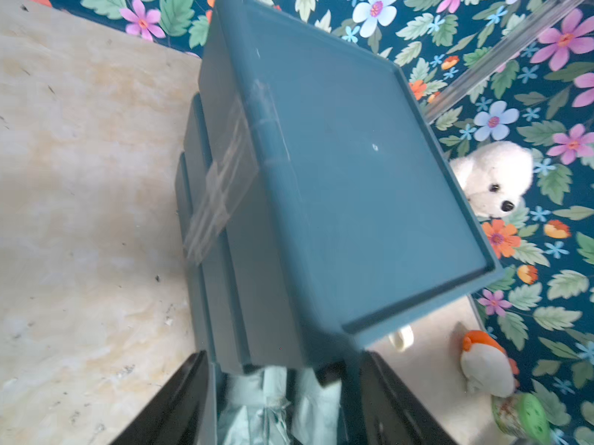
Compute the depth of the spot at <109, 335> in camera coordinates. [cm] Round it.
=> 23 centimeters or so.
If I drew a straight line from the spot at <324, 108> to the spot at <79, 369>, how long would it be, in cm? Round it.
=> About 29 centimeters apart.
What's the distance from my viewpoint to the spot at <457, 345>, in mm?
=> Somewhere near 501 millimeters.
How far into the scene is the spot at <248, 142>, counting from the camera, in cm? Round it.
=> Around 13 centimeters.
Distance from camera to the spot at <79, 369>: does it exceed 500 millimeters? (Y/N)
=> N
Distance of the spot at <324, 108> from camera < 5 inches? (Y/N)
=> N
